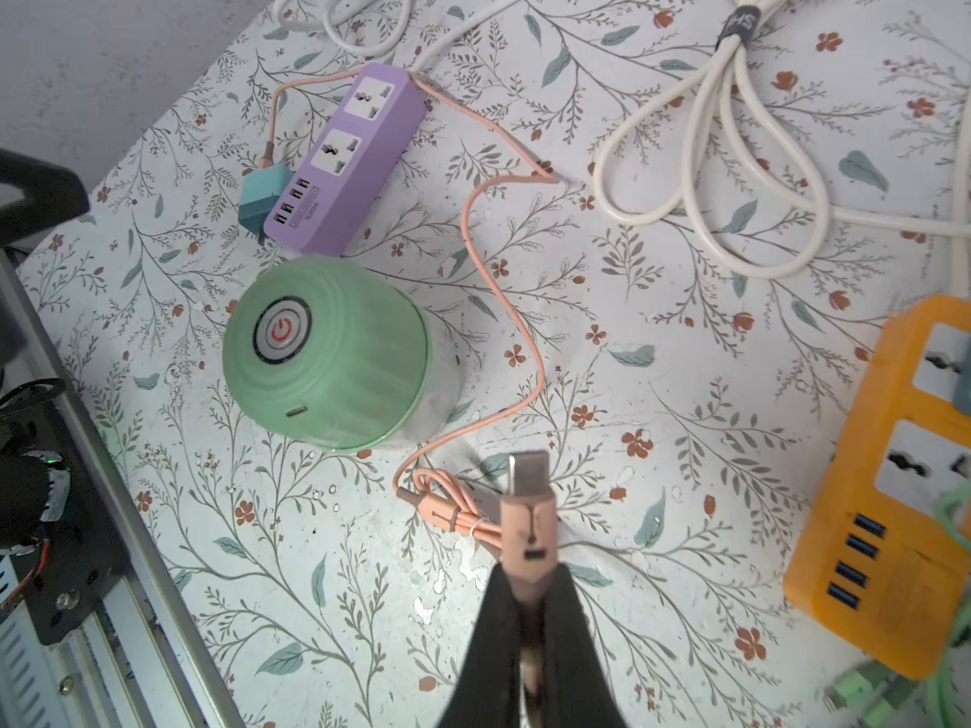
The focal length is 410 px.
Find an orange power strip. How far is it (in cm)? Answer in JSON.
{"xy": [877, 572], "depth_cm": 17.8}
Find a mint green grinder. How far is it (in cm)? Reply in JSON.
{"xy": [339, 362], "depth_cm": 17.1}
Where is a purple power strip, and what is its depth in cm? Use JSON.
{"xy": [323, 206], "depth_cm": 30.5}
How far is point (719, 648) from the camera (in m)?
0.21
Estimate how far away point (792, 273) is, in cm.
24.8
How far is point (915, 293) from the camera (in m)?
0.23
